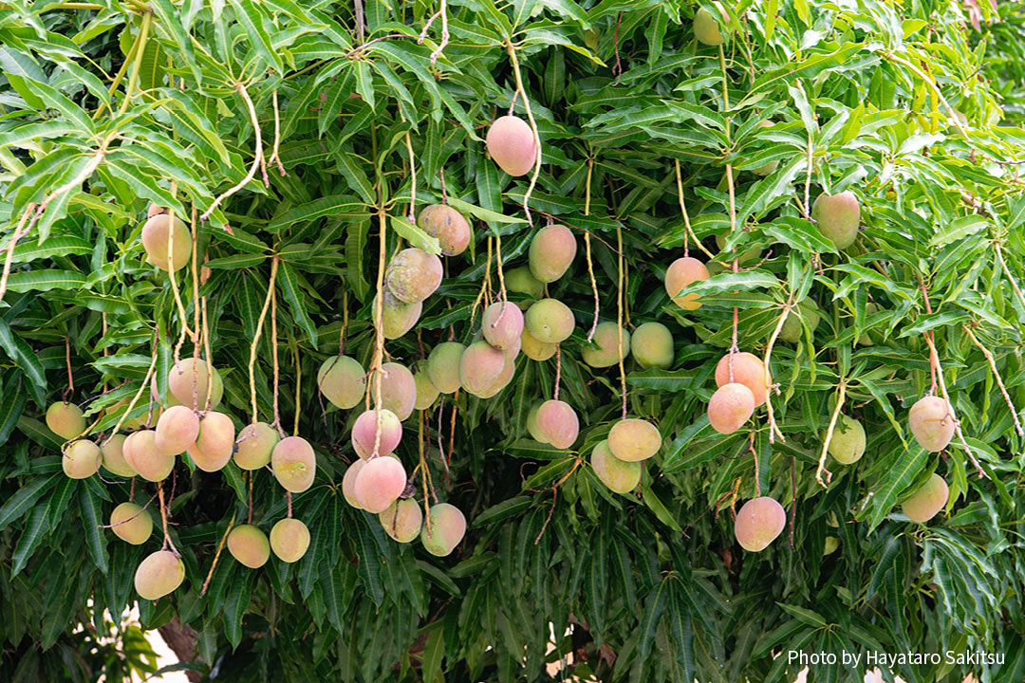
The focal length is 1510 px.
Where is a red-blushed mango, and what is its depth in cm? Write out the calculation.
Position in the image: (214, 441)
Opposite edges: (206, 471), (221, 413)
Apparent size = sqrt((221 - 206)^2 + (471 - 413)^2) = 60 px
Actual size ≈ 10.4 cm
Depth = focal length * actual size / apparent size = 1510 * 10.4 / 60 = 261.7 cm
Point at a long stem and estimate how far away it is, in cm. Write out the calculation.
Position in the image: (532, 129)
Opposite edges: (512, 41), (530, 221)
Apparent size = sqrt((530 - 512)^2 + (221 - 41)^2) = 181 px
Actual size ≈ 30.8 cm
Depth = focal length * actual size / apparent size = 1510 * 30.8 / 181 = 257.0 cm
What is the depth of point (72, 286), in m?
2.916
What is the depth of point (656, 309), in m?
3.055
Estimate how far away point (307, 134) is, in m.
2.742
